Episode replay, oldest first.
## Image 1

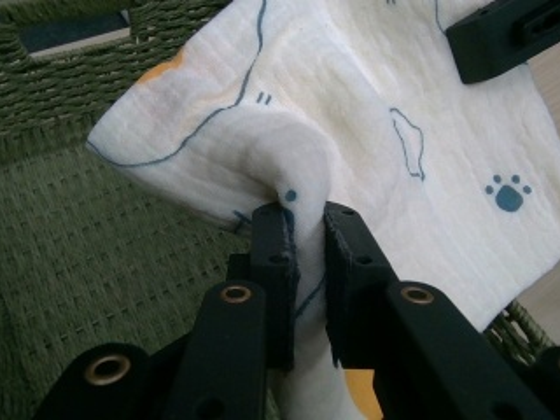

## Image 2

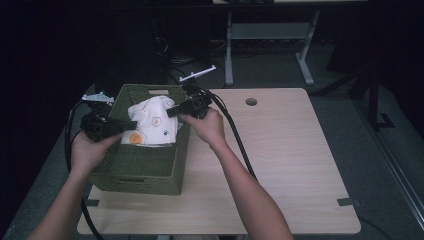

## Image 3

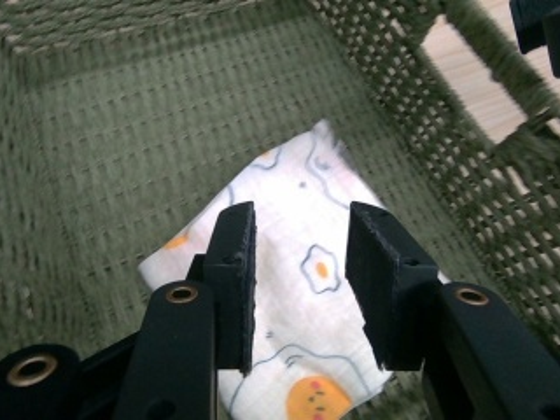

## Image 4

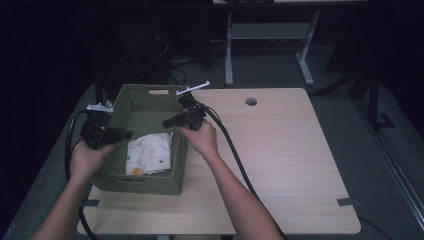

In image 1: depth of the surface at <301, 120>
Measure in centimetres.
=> 11.6 centimetres
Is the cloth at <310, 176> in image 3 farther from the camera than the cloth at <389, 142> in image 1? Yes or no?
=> yes
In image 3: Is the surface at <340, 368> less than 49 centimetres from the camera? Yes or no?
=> yes
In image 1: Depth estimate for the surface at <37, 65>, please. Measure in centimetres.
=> 29.2 centimetres
